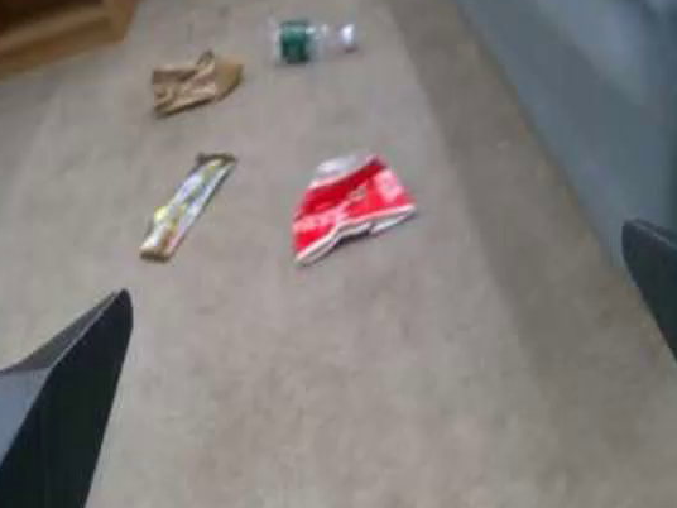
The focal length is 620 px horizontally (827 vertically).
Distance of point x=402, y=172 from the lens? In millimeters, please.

That's 890 mm.

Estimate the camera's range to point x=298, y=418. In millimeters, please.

That's 650 mm.

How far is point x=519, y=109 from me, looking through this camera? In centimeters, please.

Maybe 92.7 cm.

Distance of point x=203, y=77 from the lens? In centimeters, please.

Maybe 117.6 cm.

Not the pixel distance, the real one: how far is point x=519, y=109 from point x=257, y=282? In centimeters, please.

approx 44.2 cm

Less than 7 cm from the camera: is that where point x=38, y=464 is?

no

